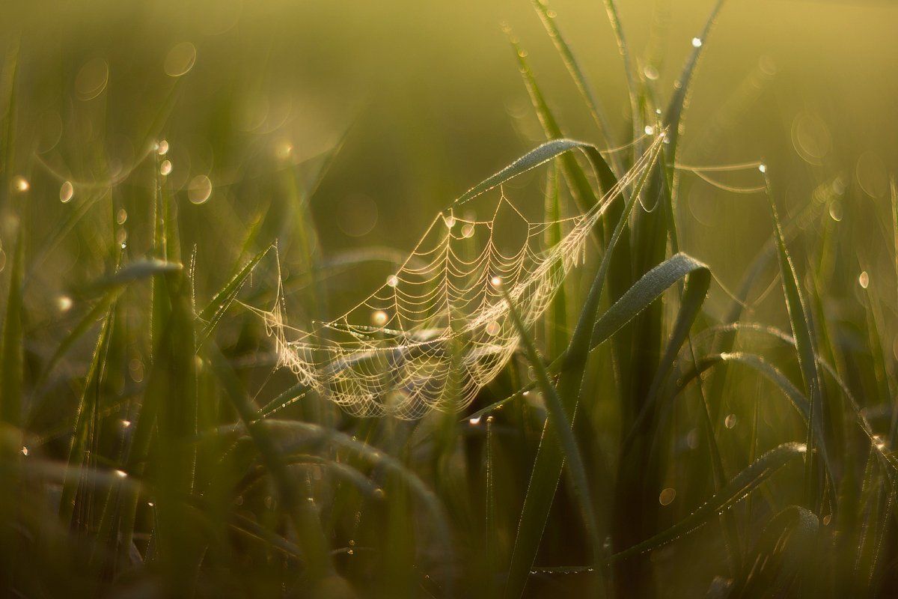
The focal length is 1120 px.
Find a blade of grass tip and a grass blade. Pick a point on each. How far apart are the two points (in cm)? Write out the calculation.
Blade of grass tip: at (801, 350), depth ≈ 32.2 cm
Grass blade: at (721, 499), depth ≈ 31.6 cm
Difference across the image ≈ 4.9 cm
Depth difference = 32.2 - 31.6 = 0.6 cm
Straight-line distance = √(difference across the image² + depth difference²) = √(4.9² + 0.6²) = 4.9 cm
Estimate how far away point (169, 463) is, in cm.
29.3
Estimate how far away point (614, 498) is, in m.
0.342
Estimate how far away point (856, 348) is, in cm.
41.6
